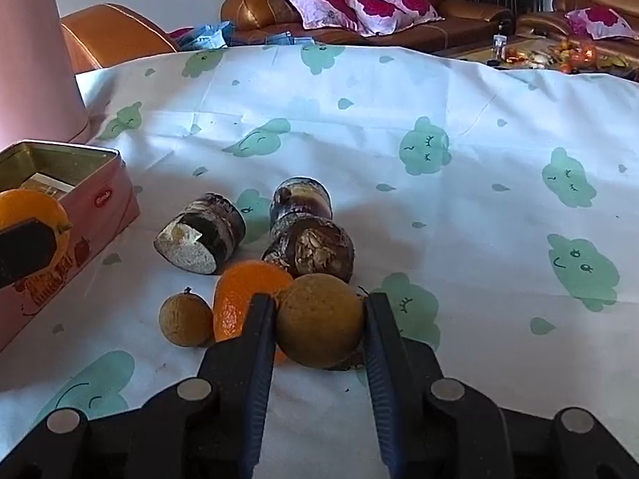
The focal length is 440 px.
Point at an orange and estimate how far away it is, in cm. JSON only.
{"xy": [245, 279], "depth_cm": 17.7}
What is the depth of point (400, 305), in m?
0.21
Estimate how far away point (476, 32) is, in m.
2.84
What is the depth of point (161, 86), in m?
0.45
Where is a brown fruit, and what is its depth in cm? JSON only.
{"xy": [319, 308], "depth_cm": 10.8}
